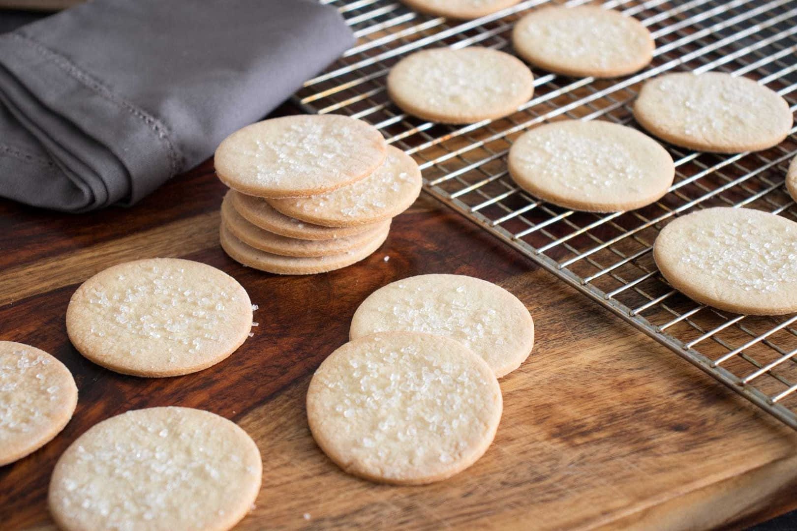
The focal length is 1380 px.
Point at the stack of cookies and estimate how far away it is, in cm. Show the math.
Position in the image: (310, 192)
Edge pixels: (222, 207), (420, 175)
Apparent size = √((420 − 222)² + (207 − 175)²) = 201 px
True size ≈ 7.6 cm
Distance = focal length × true size / apparent size = 1380 × 7.6 / 201 = 52.2 cm
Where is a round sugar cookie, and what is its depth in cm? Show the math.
Position in the image: (404, 407)
Edge pixels: (307, 405), (500, 408)
Apparent size = √((500 − 307)² + (408 − 405)²) = 193 px
True size ≈ 6.4 cm
Distance = focal length × true size / apparent size = 1380 × 6.4 / 193 = 45.8 cm
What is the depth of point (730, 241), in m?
0.53
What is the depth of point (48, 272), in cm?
52.7
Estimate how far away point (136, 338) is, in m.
0.48
